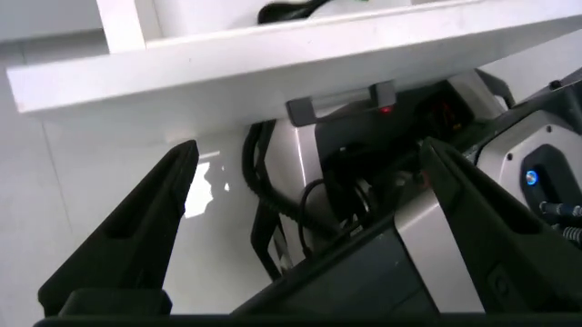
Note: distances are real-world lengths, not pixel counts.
Now find how far the point at (544, 262) is from the point at (42, 179). Answer in a sentence.
Answer:
That's roughly 72.9 centimeters.
Is the point at (42, 179) out past 39 centimeters from the camera? Return a boolean.
Answer:
True
the point at (245, 193) vs the point at (501, 292), which is further away
Answer in a sentence.
Answer:
The point at (245, 193) is more distant.
